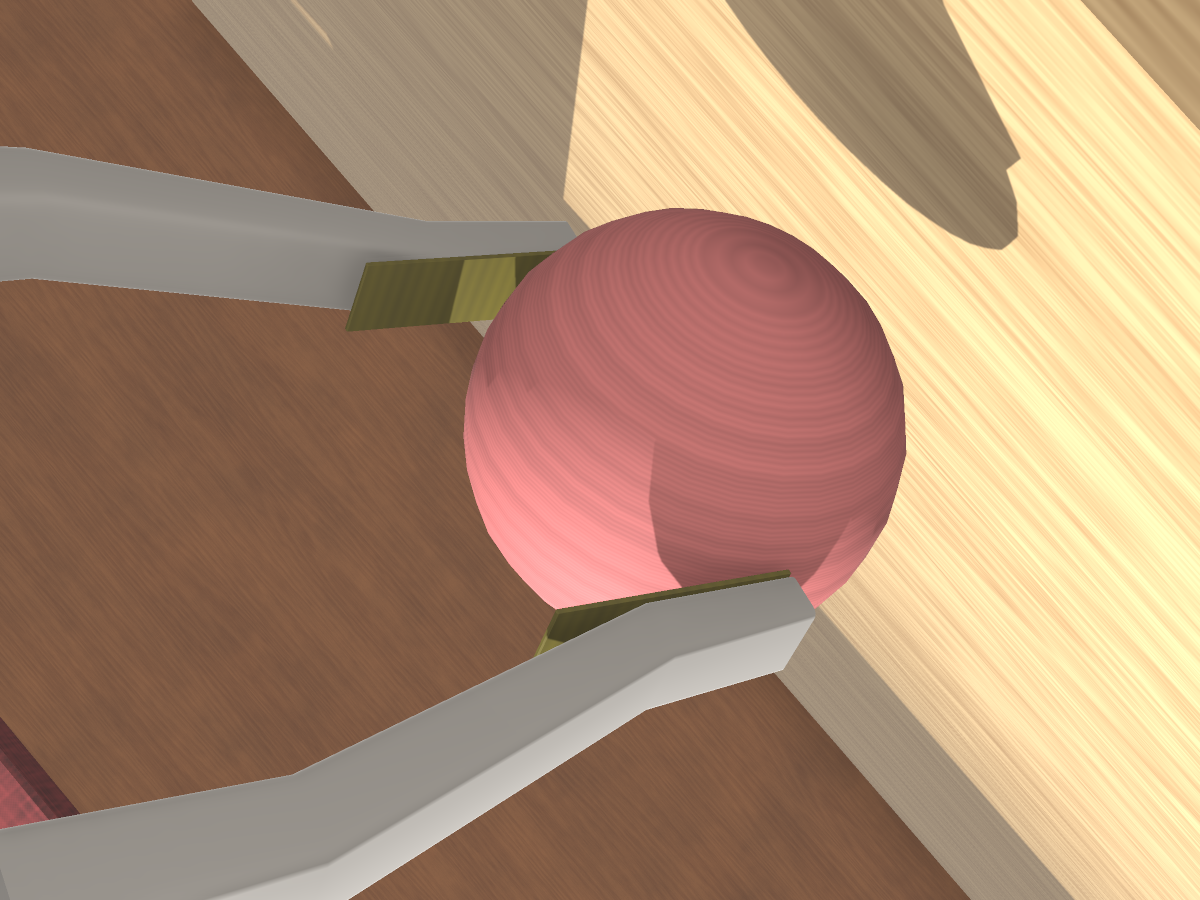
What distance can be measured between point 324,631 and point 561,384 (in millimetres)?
1215

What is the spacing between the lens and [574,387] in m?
0.28

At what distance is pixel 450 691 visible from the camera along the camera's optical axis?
146.4 centimetres

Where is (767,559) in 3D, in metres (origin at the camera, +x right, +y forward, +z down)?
(0.023, 0.279, 0.015)

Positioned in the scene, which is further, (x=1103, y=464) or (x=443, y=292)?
(x=1103, y=464)

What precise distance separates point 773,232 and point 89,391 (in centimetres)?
125.9

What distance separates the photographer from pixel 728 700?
1.46 m

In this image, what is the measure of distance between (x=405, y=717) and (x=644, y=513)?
1.21m

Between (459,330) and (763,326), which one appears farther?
(459,330)

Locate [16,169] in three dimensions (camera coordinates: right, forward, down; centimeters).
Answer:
(-8.3, 28.4, -4.0)

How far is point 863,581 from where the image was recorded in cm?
71.2

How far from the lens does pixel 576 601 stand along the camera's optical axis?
289 mm

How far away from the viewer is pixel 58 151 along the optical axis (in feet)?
4.93

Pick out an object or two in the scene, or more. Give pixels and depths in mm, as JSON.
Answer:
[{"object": "ball", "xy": [683, 413], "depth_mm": 271}]

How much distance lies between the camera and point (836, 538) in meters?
0.28

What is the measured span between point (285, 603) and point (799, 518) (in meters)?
1.22

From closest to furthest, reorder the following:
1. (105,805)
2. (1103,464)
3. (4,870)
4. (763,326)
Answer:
(4,870)
(763,326)
(1103,464)
(105,805)

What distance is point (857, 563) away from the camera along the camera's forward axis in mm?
295
